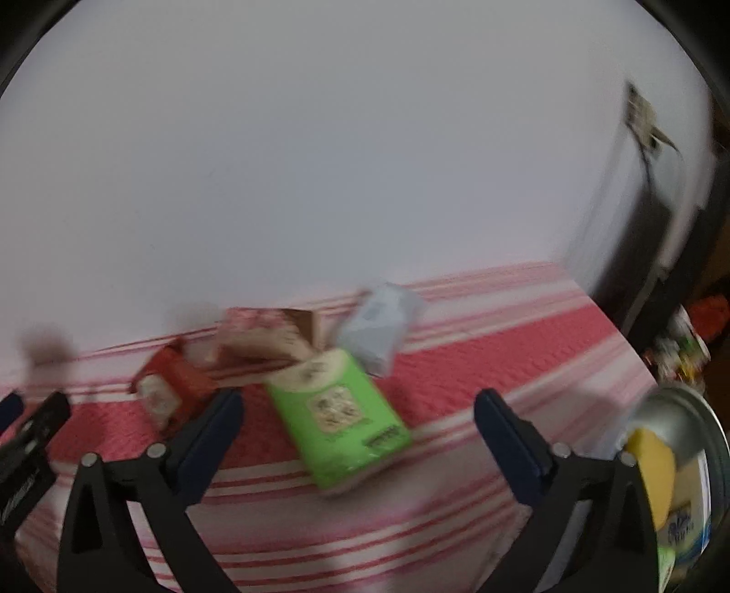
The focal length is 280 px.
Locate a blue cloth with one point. I can't answer that: there isn't a blue cloth in the photo.
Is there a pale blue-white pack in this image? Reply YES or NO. YES.
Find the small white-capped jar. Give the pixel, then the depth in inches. This photo doesn't show any small white-capped jar.
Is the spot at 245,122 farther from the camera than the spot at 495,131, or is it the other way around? The spot at 495,131.
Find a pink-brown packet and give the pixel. 265,337
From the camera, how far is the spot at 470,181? Approx. 6.8 inches.
